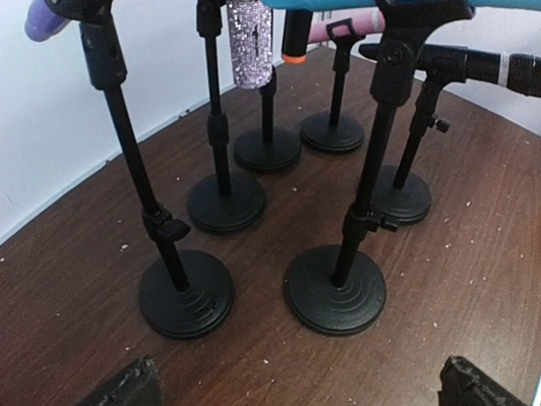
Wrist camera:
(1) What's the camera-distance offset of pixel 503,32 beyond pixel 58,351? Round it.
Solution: Close to 11 inches.
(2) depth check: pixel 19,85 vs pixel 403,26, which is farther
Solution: pixel 19,85
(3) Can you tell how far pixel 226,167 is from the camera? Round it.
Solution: It's about 17 inches away.
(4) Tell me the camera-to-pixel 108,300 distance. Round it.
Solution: Depth: 15 inches.
